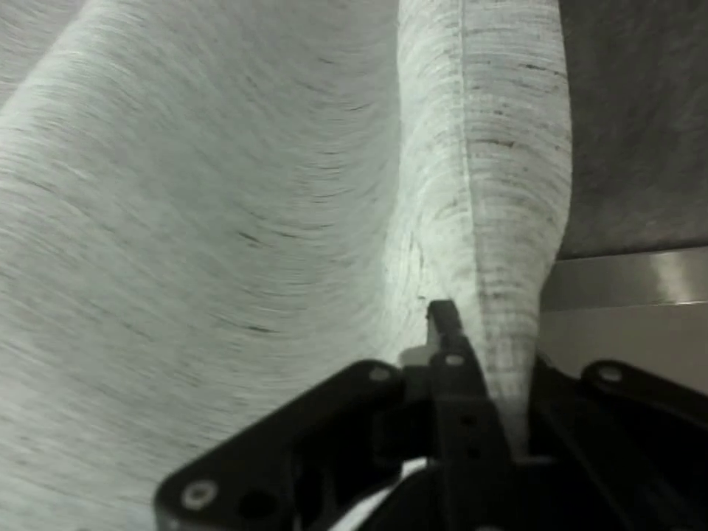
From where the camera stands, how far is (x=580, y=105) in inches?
55.67

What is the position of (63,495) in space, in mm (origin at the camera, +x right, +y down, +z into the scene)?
(-108, 85, 201)

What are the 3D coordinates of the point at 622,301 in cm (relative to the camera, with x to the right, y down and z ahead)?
(72.1, 9.6, 145.4)

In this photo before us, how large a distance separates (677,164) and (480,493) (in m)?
1.669

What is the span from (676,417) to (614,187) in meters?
1.633

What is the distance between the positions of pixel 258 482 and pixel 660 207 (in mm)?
1757

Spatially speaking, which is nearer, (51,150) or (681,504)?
(681,504)

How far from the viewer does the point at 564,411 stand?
10.0 centimetres

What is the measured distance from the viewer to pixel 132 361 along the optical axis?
225 millimetres

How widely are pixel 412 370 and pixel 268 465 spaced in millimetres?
49

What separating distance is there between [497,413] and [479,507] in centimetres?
2.7

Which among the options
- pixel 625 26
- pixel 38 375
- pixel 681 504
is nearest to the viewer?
pixel 681 504

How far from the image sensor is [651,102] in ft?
4.476

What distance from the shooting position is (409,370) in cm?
13.1

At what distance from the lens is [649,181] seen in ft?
5.030

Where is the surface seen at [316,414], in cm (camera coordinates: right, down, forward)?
(-0.7, 2.9, 10.6)

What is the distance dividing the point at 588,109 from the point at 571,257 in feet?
1.446

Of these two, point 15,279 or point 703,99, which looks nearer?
point 15,279

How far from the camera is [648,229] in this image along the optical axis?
5.331 feet

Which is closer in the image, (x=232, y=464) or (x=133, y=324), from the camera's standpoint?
(x=232, y=464)

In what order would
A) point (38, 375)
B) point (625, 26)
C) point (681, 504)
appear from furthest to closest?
point (625, 26), point (38, 375), point (681, 504)

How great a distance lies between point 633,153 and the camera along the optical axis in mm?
1479

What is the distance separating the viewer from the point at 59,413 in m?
0.208
